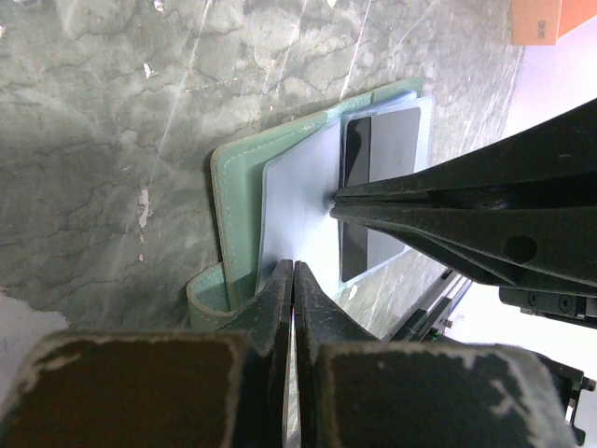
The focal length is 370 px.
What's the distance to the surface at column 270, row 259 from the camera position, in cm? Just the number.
14.5

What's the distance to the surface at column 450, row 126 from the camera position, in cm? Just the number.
30.1

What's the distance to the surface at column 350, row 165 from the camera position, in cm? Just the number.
17.1

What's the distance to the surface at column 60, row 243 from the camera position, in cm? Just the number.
8.4

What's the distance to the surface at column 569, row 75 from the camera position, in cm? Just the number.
49.6

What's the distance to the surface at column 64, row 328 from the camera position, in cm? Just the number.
9.0

